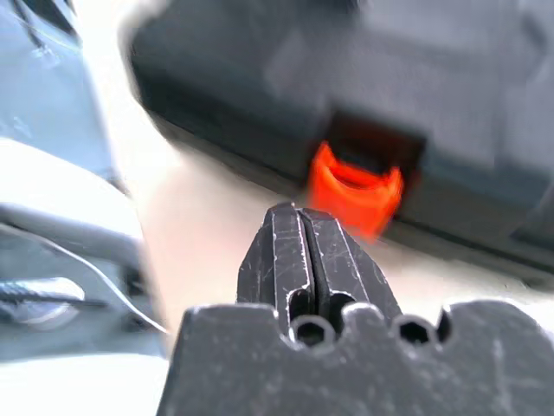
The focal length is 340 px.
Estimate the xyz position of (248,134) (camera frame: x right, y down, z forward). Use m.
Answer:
(-0.010, -0.028, 0.140)

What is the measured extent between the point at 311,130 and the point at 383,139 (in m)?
0.025

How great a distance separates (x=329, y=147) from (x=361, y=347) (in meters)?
0.093

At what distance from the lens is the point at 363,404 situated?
0.037m

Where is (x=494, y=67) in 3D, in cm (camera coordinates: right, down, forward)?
(8.5, -5.3, 13.2)

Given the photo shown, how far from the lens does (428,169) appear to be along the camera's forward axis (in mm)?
110

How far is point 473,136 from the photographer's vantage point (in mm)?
114

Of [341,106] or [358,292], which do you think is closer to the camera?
[358,292]

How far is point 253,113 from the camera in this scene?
0.131 meters

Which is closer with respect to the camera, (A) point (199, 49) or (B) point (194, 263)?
(A) point (199, 49)

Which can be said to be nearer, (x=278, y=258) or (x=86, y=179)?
(x=278, y=258)

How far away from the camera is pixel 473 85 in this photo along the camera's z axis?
12.6cm

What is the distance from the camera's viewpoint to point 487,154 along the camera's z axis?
0.111 m

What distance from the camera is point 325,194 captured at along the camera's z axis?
0.409 feet

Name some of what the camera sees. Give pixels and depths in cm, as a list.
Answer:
- latch (355, 191): 11.7 cm

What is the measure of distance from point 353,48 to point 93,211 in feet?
1.311

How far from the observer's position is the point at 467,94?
124 millimetres

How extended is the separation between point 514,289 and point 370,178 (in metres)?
0.101
